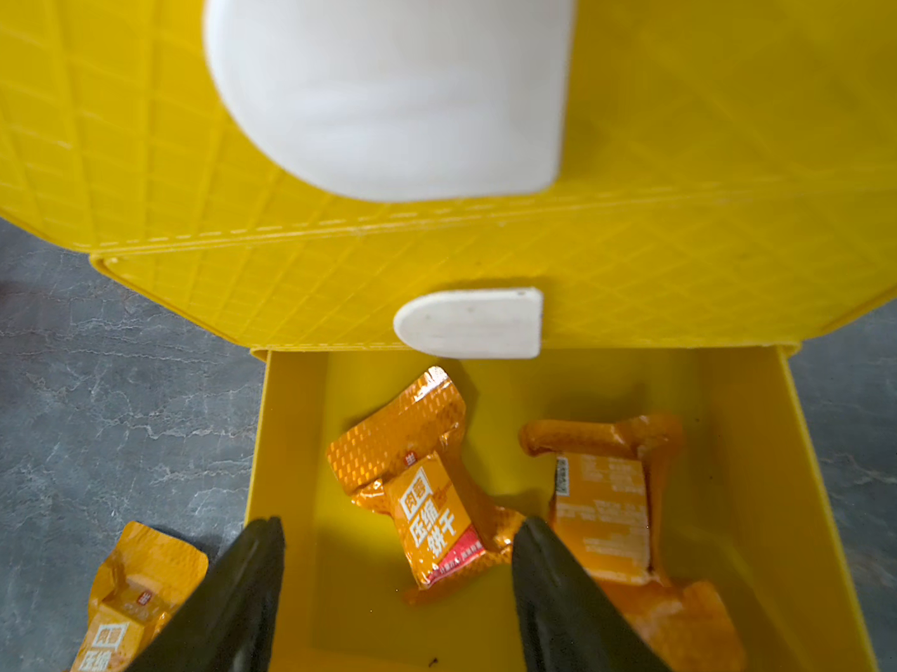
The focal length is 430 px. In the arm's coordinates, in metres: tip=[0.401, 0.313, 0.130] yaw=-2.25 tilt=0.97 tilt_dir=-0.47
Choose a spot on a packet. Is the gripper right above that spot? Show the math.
Packet: pixel (397, 463)
Where the gripper would land: (462, 536)
Error right in the image ≈ -0.031 m
Error up in the image ≈ 0.029 m
Image right, in the arm's axes = (cos(yaw), sin(yaw)) = (cos(-2.25), sin(-2.25)) = (-0.628, -0.778)
Image up, in the arm's axes = (-sin(yaw), cos(yaw)) = (0.778, -0.628)
Move = error right · image right + error up · image up = -0.031 · (-0.628, -0.778) + 0.029 · (0.778, -0.628) = (0.042, 0.006) m
Target = tip + move = (0.401, 0.313) + (0.042, 0.006) = (0.443, 0.319) m
Length of the move = √(0.042² + 0.006²) = 0.042 m
Lined up (within 0.02 m)? 0.042 ≥ 0.02, so no
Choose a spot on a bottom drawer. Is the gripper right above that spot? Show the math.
Bottom drawer: pixel (748, 529)
Where the gripper would land: (462, 536)
Error right in the image ≈ 0.103 m
Error up in the image ≈ 0.003 m
Image right, in the arm's axes = (cos(yaw), sin(yaw)) = (cos(-2.25), sin(-2.25)) = (-0.628, -0.778)
Image up, in the arm's axes = (-sin(yaw), cos(yaw)) = (0.778, -0.628)
Move = error right · image right + error up · image up = 0.103 · (-0.628, -0.778) + 0.003 · (0.778, -0.628) = (-0.062, -0.082) m
Target = tip + move = (0.401, 0.313) + (-0.062, -0.082) = (0.339, 0.231) m
Length of the move = √((-0.062)² + (-0.082)²) = 0.103 m
Lined up (within 0.02 m)? 0.103 ≥ 0.02, so no
